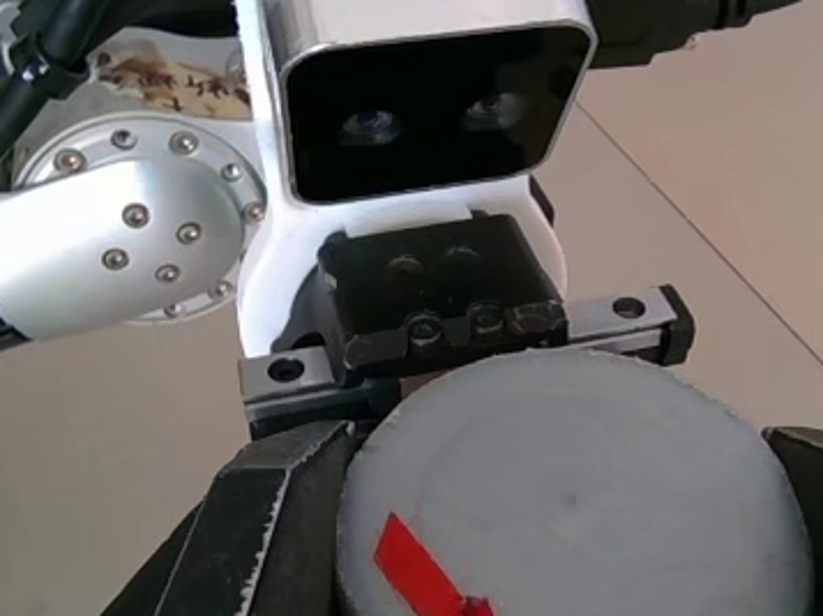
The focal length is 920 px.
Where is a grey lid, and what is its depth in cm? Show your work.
Pixel: (586, 494)
Edge pixels: (340, 571), (810, 571)
Size in the image = 810 - 340 = 470 px
Physical size ~ 4.5 cm
Depth = focal length * physical size / size in the image = 920 * 4.5 / 470 = 8.8 cm
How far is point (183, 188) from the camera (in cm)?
19.7
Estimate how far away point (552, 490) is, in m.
0.094
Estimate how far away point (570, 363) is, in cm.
10.9
